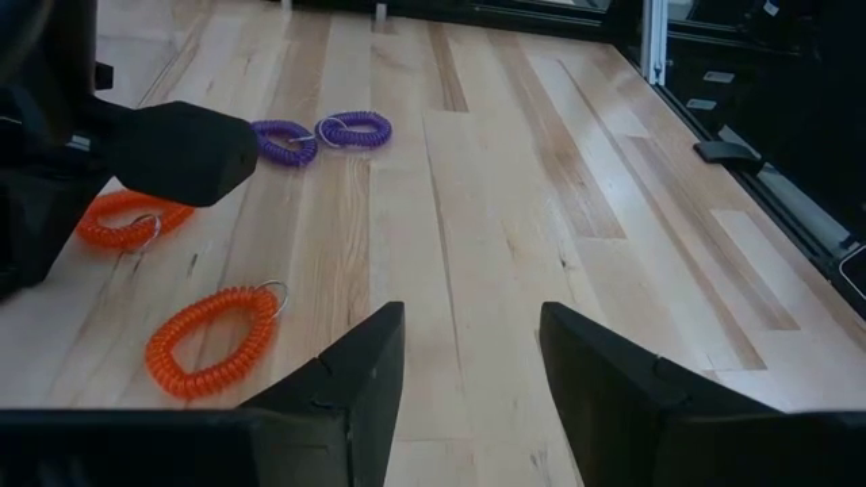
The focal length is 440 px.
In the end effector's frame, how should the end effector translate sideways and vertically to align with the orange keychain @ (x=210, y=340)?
left 12.0 centimeters / down 5.9 centimeters

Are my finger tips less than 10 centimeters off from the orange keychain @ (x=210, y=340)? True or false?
false

